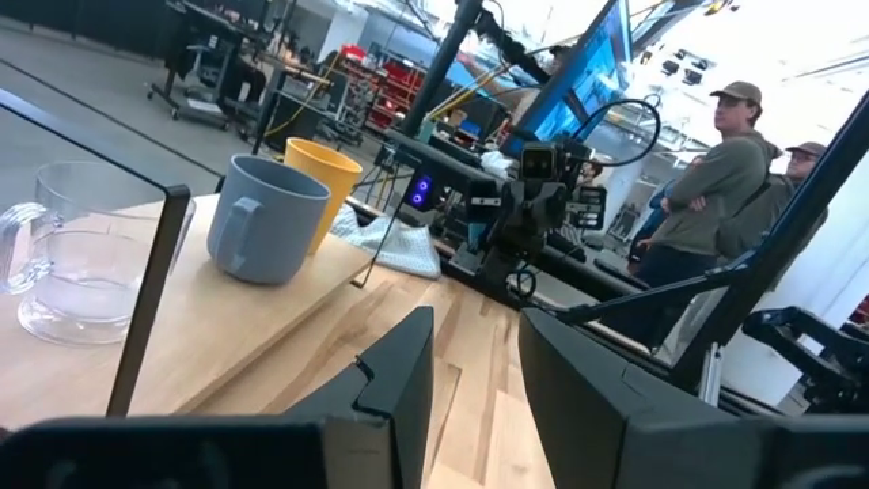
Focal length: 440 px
the grey-blue mug ahead of fingertips along the approach axis	23.1 cm.
L/R of the grey-blue mug w.r.t. gripper	Left.
